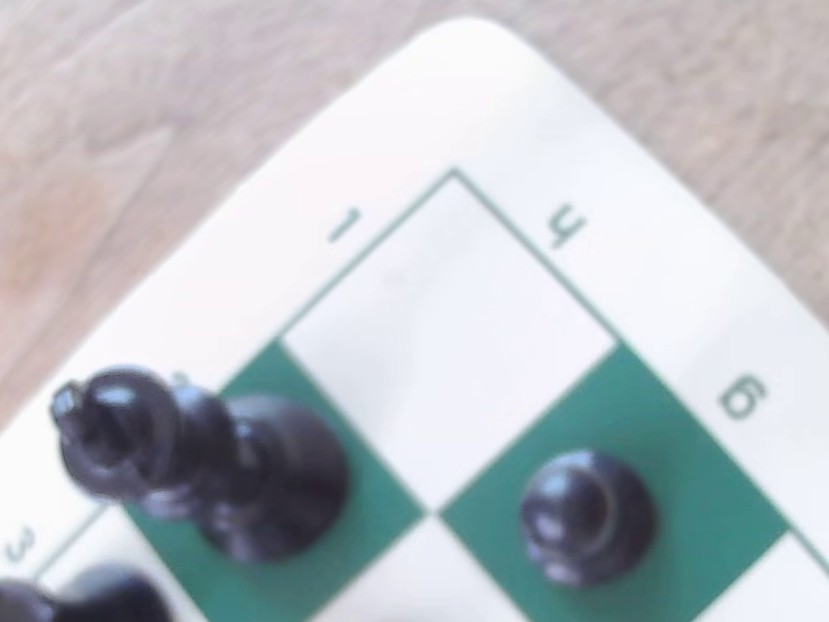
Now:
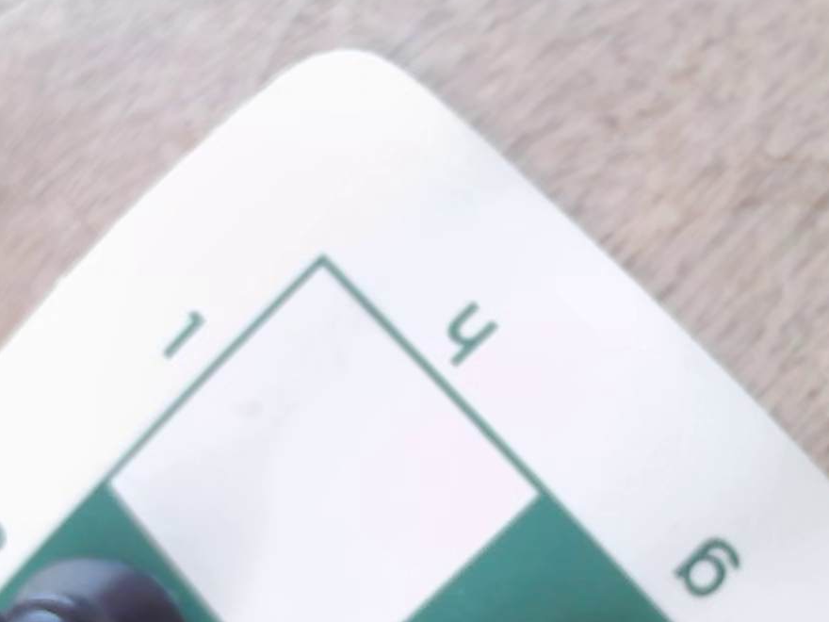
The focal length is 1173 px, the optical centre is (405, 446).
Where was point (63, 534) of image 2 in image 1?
[241, 378]
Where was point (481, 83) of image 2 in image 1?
[574, 46]
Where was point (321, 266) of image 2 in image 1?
[453, 176]
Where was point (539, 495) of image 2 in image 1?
[617, 343]
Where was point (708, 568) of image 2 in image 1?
[742, 397]
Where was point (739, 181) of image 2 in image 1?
[763, 121]
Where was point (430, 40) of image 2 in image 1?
[534, 14]
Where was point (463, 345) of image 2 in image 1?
[560, 234]
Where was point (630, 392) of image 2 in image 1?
[684, 270]
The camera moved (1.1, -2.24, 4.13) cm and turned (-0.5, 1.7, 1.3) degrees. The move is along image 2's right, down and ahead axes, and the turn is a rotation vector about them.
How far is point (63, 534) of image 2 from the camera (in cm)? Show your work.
In image 1: (241, 378)
Lens distortion: too large to triangulate
Depth by eye ≈ 13.9 cm
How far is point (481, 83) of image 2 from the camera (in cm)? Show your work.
In image 1: (574, 46)
Lens distortion: too large to triangulate
Depth by eye ≈ 13.5 cm
